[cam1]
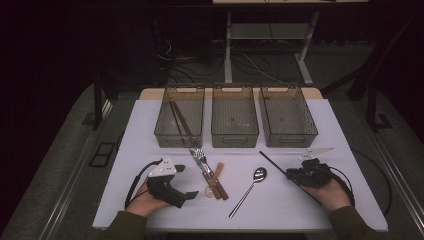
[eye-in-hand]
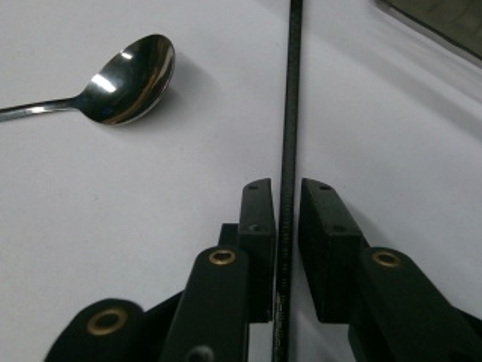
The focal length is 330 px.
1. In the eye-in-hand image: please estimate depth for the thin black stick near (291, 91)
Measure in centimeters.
It's roughly 13.1 cm from the lens.
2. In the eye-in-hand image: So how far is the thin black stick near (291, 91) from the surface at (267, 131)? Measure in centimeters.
Roughly 2.0 cm in a straight line.
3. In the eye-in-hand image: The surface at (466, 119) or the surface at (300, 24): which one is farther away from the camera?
The surface at (300, 24) is deeper.
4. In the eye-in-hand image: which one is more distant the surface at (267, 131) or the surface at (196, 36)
The surface at (196, 36).
